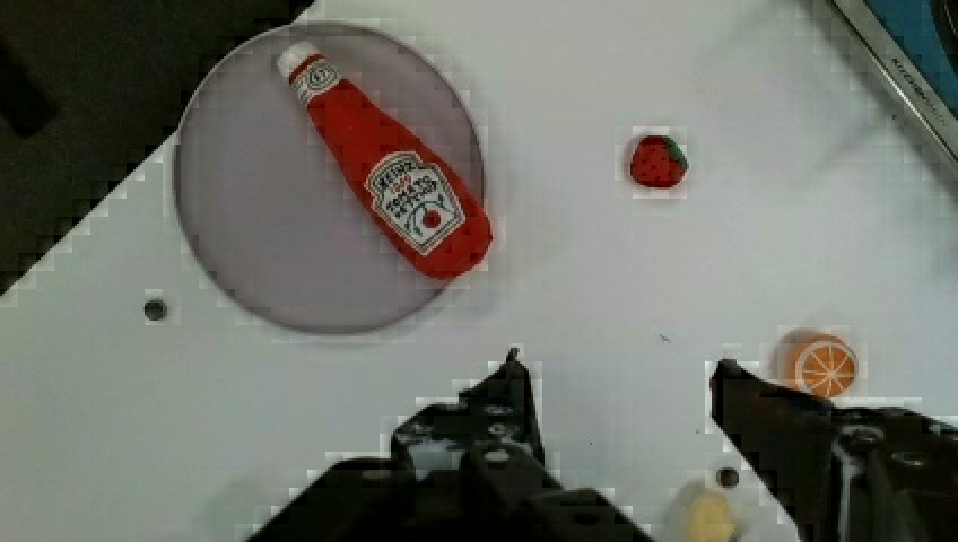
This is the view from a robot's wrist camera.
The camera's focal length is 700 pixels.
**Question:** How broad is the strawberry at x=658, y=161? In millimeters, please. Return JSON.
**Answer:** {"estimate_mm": 43}

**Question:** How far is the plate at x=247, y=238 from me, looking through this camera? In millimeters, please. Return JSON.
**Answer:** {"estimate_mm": 530}

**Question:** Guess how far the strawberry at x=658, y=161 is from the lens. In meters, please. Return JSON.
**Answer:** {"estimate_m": 0.557}

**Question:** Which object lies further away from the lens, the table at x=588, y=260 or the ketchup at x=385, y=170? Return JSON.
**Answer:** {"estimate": "table"}

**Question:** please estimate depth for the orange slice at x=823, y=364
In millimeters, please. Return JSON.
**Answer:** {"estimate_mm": 560}

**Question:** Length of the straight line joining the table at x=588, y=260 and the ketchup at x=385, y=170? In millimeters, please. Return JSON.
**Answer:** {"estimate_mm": 185}

